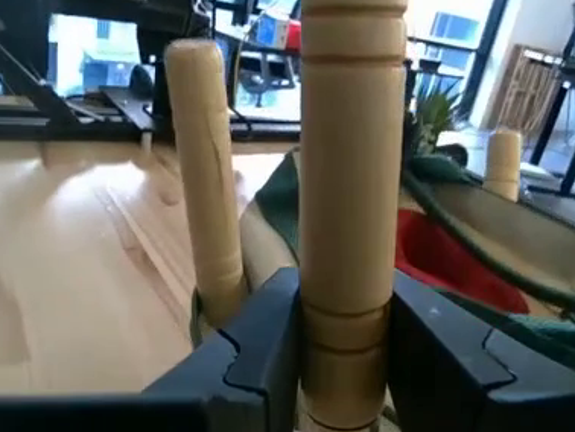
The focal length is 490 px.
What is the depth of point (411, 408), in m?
0.082
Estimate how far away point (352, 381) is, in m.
0.089
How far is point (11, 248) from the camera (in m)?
0.351
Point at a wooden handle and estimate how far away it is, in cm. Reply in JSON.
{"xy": [192, 57], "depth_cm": 13.1}
